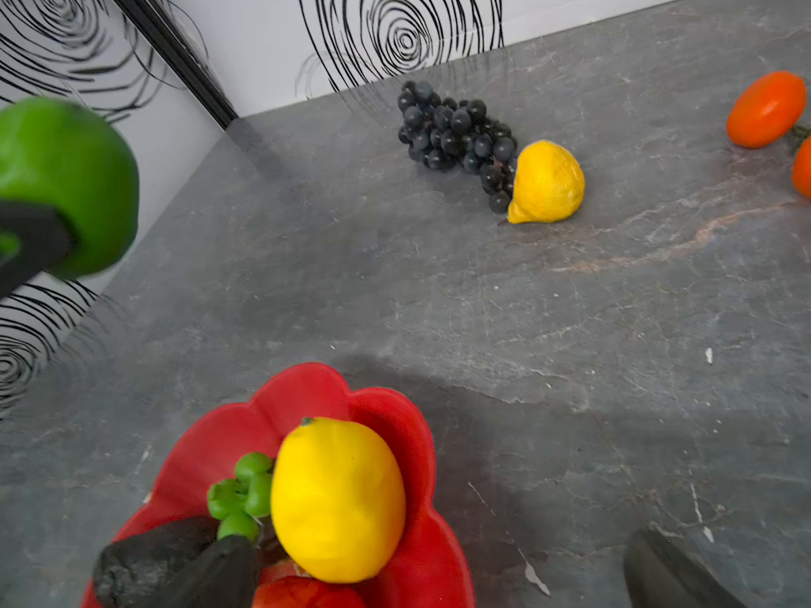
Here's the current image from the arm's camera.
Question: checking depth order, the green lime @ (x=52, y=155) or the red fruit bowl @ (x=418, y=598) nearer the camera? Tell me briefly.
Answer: It's the green lime.

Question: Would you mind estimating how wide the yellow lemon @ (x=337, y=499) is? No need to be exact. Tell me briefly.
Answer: Best guess: 7 cm.

